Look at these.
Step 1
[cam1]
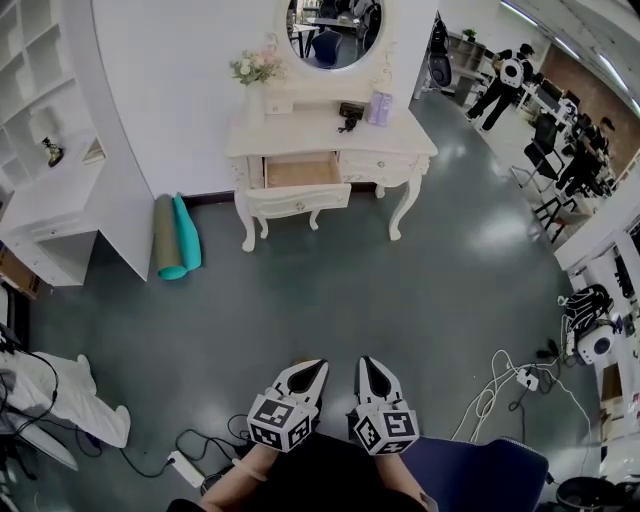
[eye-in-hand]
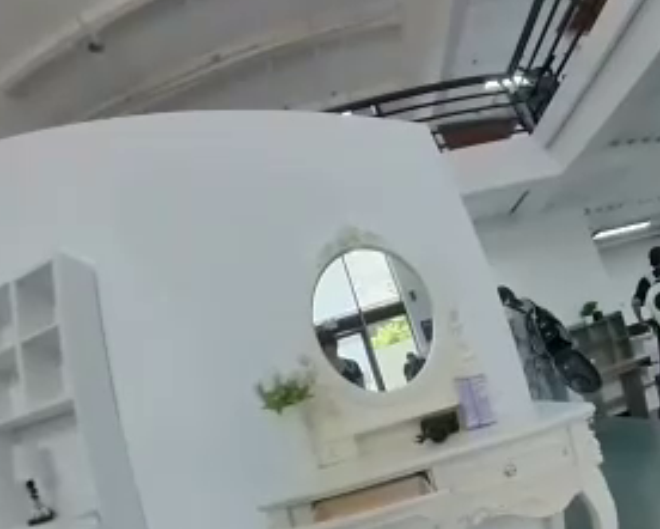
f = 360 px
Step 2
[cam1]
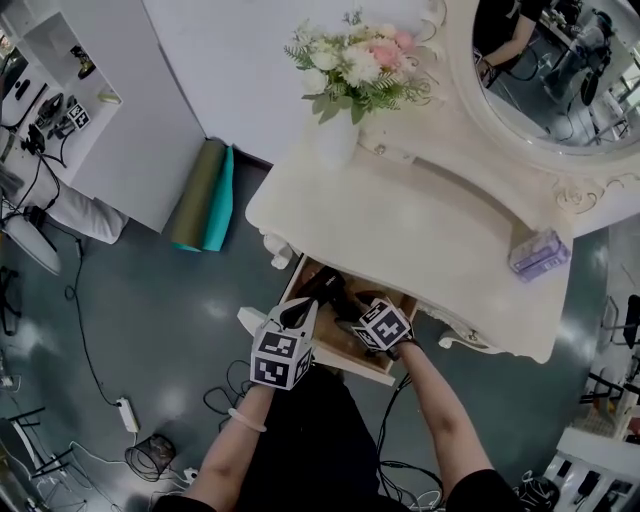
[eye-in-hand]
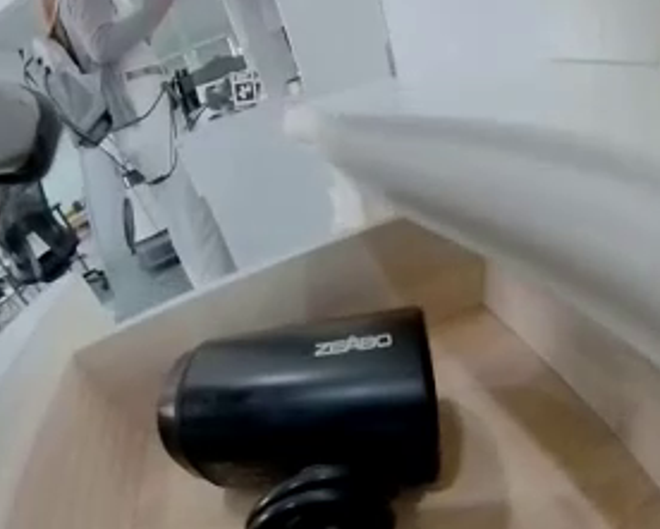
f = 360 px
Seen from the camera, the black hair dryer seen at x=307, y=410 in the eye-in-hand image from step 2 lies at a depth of 12 centimetres.
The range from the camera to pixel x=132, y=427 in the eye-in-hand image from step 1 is 130 centimetres.
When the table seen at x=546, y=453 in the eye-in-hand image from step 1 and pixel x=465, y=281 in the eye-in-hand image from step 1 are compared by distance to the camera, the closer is the table seen at x=546, y=453 in the eye-in-hand image from step 1.
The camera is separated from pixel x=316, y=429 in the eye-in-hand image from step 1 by 121 centimetres.
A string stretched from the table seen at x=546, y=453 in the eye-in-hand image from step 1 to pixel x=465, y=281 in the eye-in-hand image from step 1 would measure 73 centimetres.
